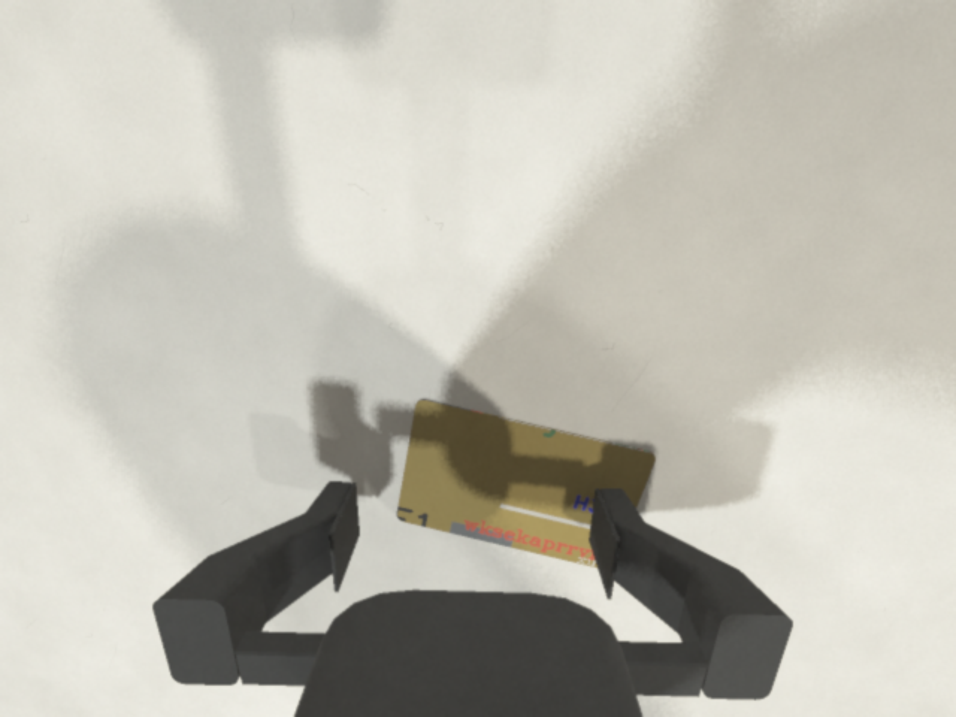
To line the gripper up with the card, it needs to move 13 mm right.
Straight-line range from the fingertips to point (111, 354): 144 mm.
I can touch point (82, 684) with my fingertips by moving 204 mm left, 133 mm down and 31 mm forward.
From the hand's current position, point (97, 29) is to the left.
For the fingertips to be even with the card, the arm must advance 9 mm.
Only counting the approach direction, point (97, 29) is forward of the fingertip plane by 18 mm.
